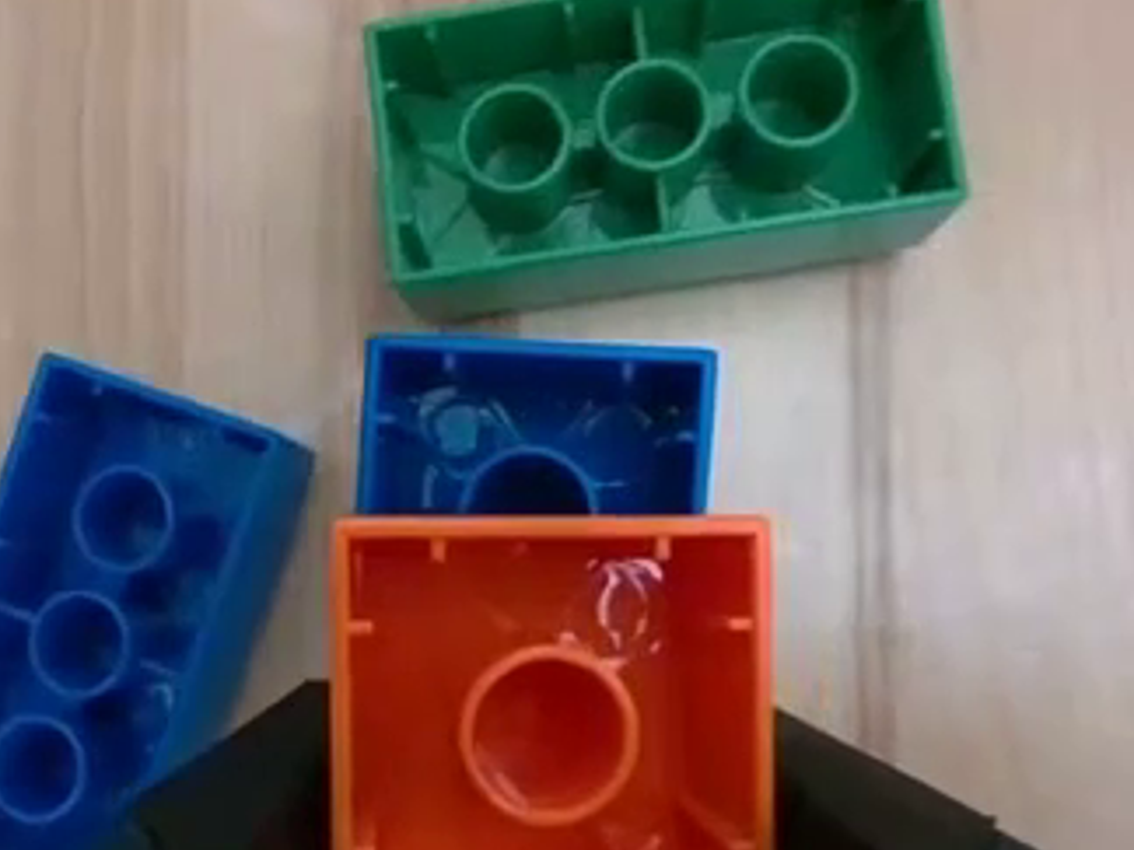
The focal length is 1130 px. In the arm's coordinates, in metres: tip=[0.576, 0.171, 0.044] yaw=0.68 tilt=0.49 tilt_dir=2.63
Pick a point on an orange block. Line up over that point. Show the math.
Orange block: at (551, 732)
Where the gripper would land: (534, 717)
Error right in the picture ~ 0.003 m
Error up in the picture ~ 0.000 m
Picture right, in the arm's axes = (cos(yaw), sin(yaw)) = (cos(0.68), sin(0.68)) = (0.778, 0.629)
Picture up, in the arm's axes = (-sin(yaw), cos(yaw)) = (-0.629, 0.778)
Move = error right * picture right + error up * picture up = 0.003 * (0.778, 0.629) + 0.000 * (-0.629, 0.778) = (0.002, 0.002) m
Goal = tip + move = (0.576, 0.171) + (0.002, 0.002) = (0.578, 0.173) m
Distance to move = sqrt(0.002**2 + 0.002**2) = 0.003 m
Already lined up (within 0.02 m)? 0.003 < 0.02, so yes
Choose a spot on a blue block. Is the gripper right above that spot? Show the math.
Blue block: at (89, 669)
Where the gripper would land: (534, 717)
Error right in the picture ~ -0.058 m
Error up in the picture ~ 0.003 m
Picture right, in the arm's axes = (cos(yaw), sin(yaw)) = (cos(0.68), sin(0.68)) = (0.778, 0.629)
Picture up, in the arm's axes = (-sin(yaw), cos(yaw)) = (-0.629, 0.778)
Move = error right * picture right + error up * picture up = -0.058 * (0.778, 0.629) + 0.003 * (-0.629, 0.778) = (-0.047, -0.034) m
Goal = tip + move = (0.576, 0.171) + (-0.047, -0.034) = (0.529, 0.137) m
Distance to move = sqrt((-0.047)**2 + (-0.034)**2) = 0.058 m
Lined up (within 0.02 m)? 0.058 >= 0.02, so no
